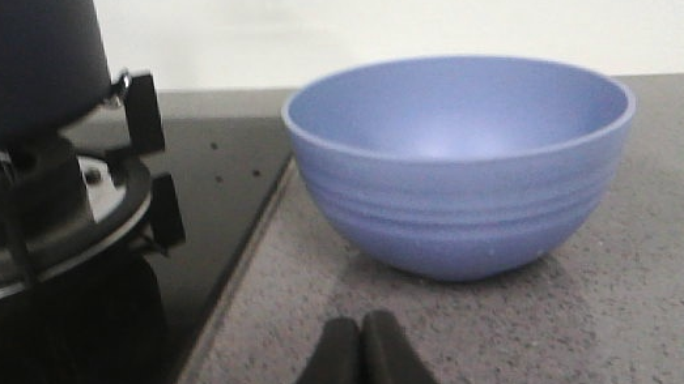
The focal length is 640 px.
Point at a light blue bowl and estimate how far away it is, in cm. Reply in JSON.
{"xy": [458, 162], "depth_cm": 21.5}
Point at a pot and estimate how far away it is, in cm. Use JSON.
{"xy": [12, 32], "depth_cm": 26.8}
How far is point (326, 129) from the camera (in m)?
0.32
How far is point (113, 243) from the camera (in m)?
0.32
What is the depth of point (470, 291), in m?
0.27
